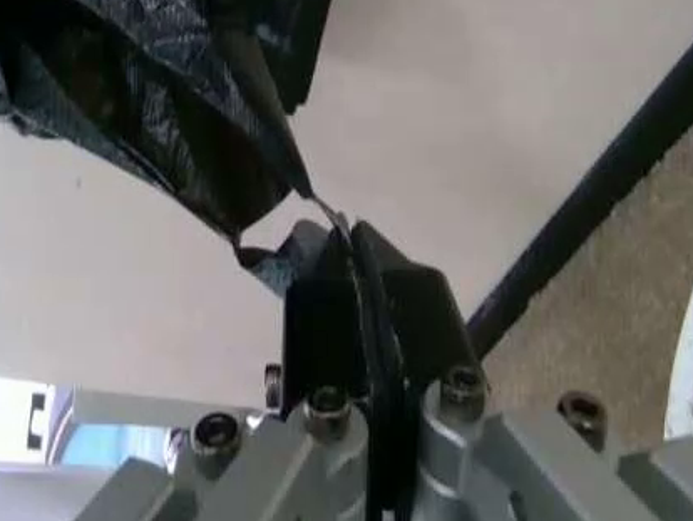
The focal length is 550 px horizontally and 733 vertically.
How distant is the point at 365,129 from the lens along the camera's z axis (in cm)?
44.1

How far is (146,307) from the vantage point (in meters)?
0.546

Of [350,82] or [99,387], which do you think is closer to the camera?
[350,82]

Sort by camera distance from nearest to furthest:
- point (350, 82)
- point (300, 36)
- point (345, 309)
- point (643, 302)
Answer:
point (345, 309) → point (300, 36) → point (350, 82) → point (643, 302)

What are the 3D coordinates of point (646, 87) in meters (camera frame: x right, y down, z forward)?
(0.239, -0.103, 0.458)

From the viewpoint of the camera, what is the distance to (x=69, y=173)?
423mm

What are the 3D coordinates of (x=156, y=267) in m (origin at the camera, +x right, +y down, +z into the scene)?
(-0.182, 0.005, 0.510)

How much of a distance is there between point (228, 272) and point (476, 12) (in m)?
0.285

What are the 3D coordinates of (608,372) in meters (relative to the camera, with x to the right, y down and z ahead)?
(0.250, 0.080, 0.549)

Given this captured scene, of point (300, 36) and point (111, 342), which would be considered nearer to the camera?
point (300, 36)

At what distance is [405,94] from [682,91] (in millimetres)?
231

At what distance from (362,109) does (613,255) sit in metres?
0.292

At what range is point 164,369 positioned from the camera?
626mm

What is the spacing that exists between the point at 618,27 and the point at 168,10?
14.45 inches

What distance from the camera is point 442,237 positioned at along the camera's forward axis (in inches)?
21.29

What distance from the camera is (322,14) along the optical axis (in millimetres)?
323

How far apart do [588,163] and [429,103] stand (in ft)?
0.549

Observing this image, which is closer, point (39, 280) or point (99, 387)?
point (39, 280)

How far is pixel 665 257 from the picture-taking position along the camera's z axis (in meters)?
0.510

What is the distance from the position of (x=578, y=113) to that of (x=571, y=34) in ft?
0.216

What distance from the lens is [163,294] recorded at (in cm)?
53.6

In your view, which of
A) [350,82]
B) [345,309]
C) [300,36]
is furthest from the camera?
[350,82]

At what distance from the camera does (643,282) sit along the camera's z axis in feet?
1.726
